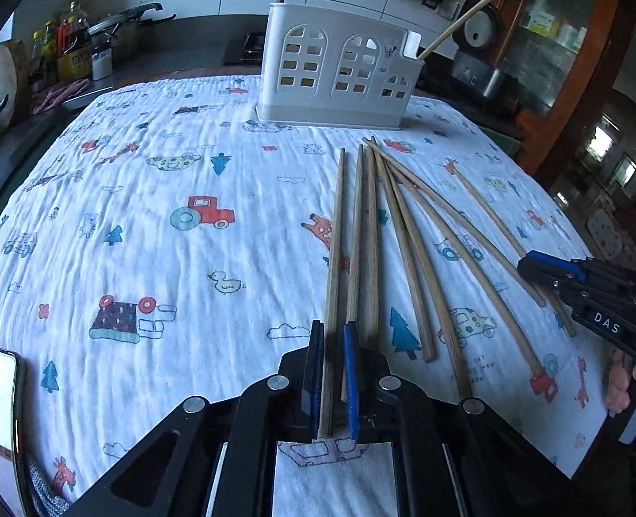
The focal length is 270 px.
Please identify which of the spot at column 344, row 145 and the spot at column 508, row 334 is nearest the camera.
spot at column 508, row 334
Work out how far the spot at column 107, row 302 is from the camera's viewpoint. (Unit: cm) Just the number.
12.2
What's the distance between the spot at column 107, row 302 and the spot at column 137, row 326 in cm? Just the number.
2.8
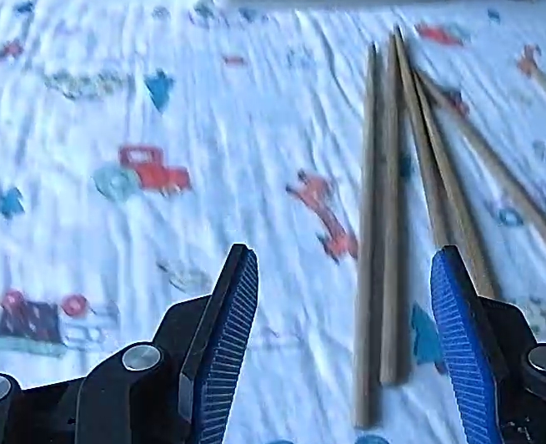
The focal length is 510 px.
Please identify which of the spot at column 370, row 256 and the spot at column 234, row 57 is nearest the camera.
spot at column 370, row 256
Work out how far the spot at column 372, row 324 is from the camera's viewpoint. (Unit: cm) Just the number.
20.5
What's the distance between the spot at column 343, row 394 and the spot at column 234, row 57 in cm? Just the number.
20.7
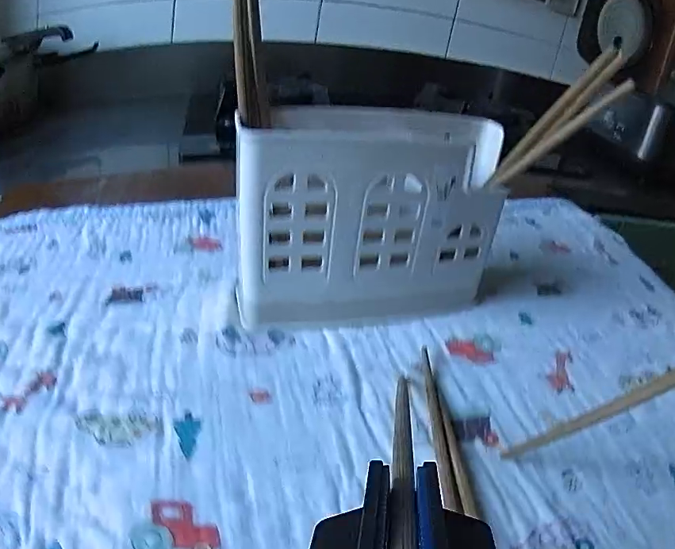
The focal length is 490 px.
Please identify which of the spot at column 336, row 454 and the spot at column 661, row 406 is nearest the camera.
spot at column 336, row 454
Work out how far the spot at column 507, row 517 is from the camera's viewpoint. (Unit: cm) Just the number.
22.3
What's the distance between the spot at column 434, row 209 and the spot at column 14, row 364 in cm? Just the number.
31.5
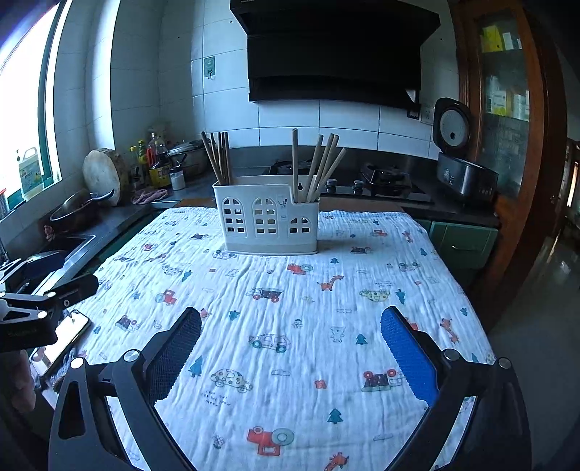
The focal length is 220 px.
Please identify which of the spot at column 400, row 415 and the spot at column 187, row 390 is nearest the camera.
spot at column 400, row 415
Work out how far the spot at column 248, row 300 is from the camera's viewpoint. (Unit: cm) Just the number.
33.3
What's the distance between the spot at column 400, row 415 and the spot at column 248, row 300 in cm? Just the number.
26.6
